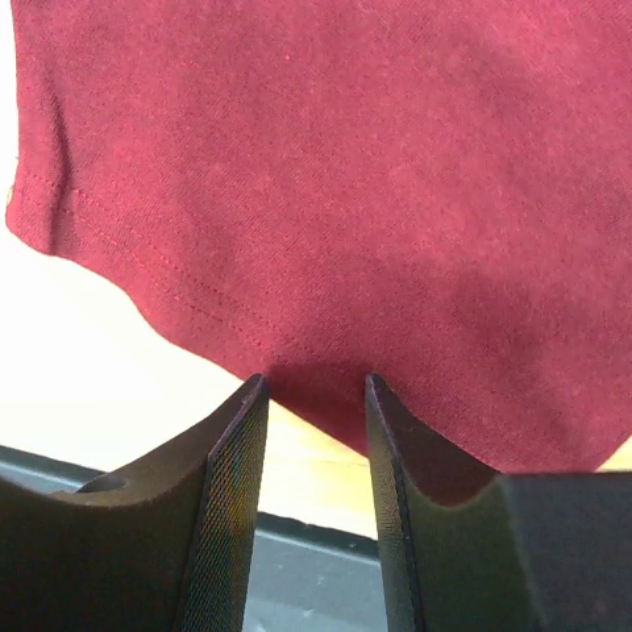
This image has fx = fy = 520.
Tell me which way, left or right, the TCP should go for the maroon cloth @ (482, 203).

Right

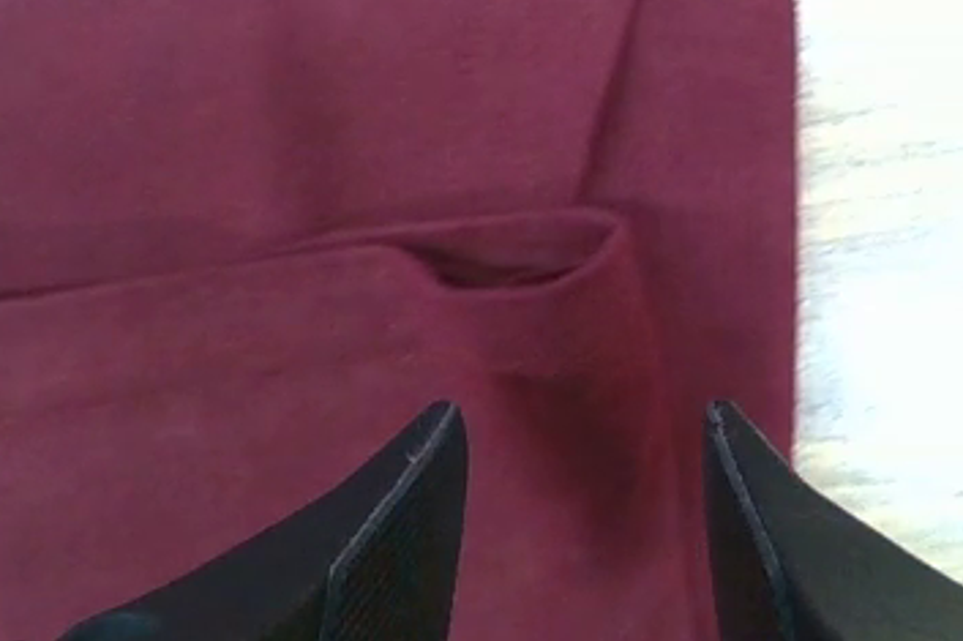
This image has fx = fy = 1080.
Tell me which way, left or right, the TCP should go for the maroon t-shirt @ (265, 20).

Left

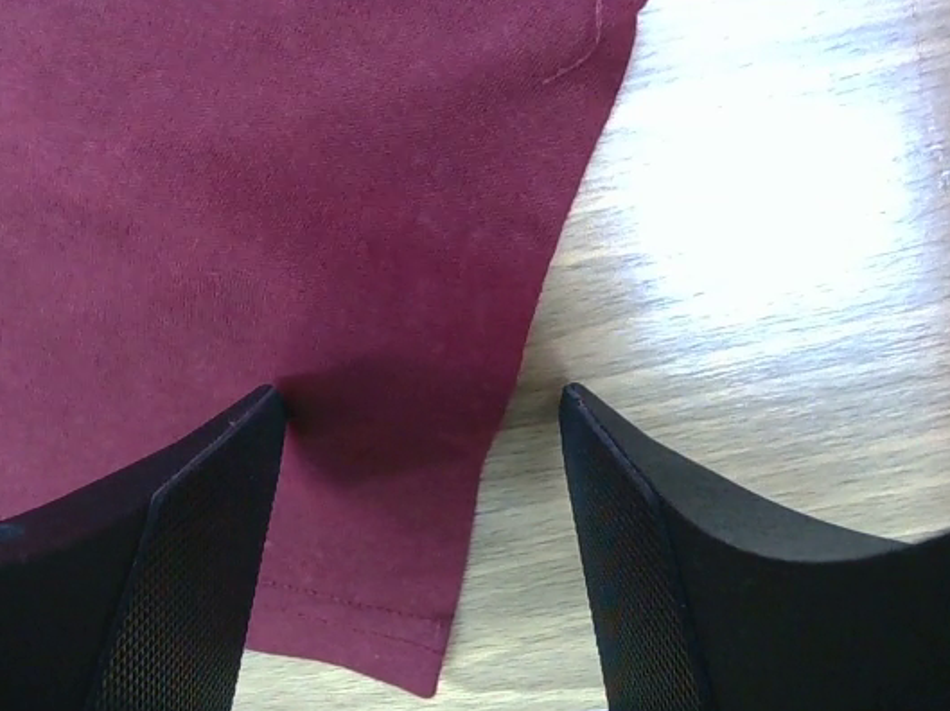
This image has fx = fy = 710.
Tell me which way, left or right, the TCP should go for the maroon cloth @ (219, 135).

Left

